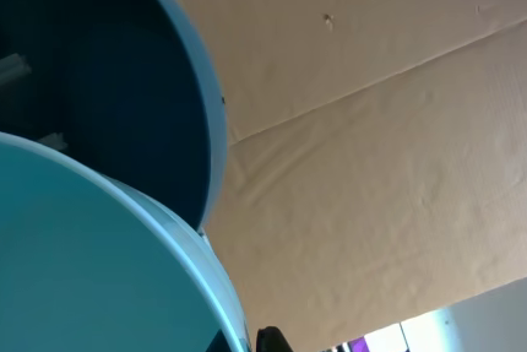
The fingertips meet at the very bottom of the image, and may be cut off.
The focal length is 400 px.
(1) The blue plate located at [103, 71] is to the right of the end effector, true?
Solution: No.
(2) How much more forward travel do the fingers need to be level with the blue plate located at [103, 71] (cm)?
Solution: 16.1 cm.
